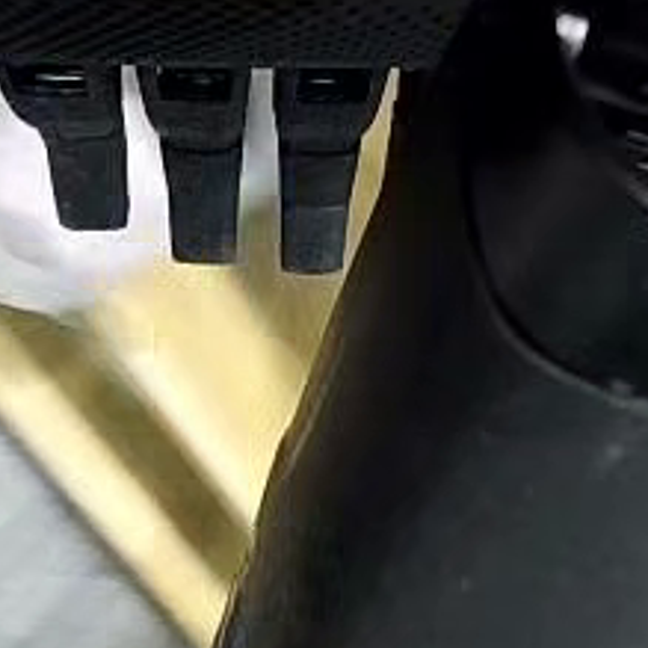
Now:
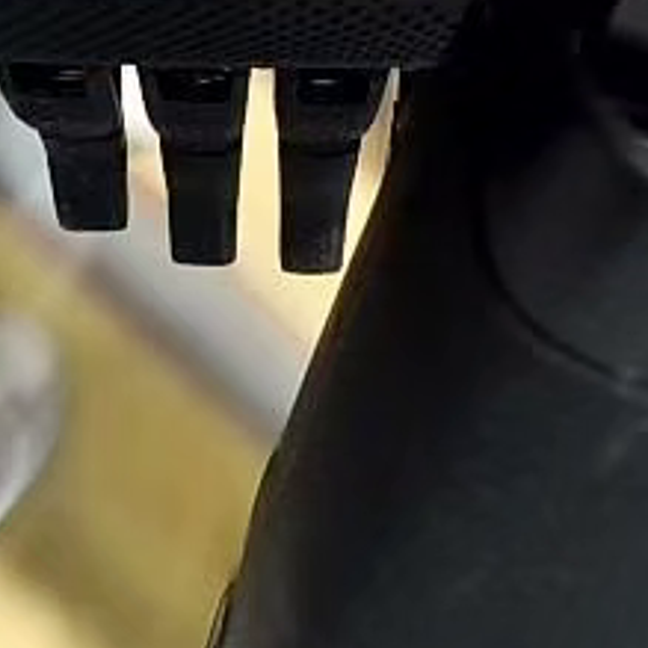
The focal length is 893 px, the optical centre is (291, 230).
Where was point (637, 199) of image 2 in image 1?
on the gripper
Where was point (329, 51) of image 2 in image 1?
on the gripper
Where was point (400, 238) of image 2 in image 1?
on the gripper
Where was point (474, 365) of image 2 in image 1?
on the gripper
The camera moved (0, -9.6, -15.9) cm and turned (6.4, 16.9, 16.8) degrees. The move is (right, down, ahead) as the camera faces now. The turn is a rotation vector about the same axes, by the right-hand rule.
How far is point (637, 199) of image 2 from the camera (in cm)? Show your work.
Same point in image 1: it moves with the camera, so can't triangulate
Depth by eye ≈ 5.5 cm
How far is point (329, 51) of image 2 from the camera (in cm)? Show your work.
Same point in image 1: it moves with the camera, so can't triangulate
Depth by eye ≈ 8.6 cm
